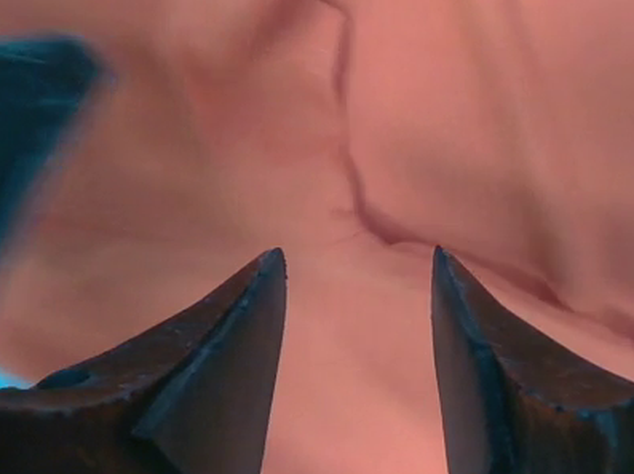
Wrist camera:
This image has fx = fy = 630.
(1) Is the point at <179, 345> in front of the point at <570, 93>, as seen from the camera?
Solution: yes
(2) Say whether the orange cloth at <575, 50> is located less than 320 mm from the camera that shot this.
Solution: yes
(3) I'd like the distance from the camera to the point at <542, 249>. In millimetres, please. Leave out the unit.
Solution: 200
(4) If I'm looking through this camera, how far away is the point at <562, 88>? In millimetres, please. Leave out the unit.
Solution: 181
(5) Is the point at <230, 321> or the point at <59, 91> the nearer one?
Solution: point at <230, 321>
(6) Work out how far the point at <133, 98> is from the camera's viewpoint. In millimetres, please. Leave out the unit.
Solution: 222
